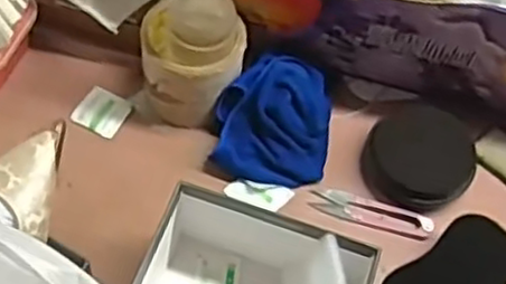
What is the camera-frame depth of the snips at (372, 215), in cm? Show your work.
Edge pixels: (312, 198), (434, 232)
Actual size across the view ≈ 10.9 cm
Apparent size = √((434 - 312)² + (232 - 198)²) = 127 px
Focal length ≈ 770 px
Distance = focal length · actual size / apparent size = 770 · 10.9 / 127 = 66.1 cm
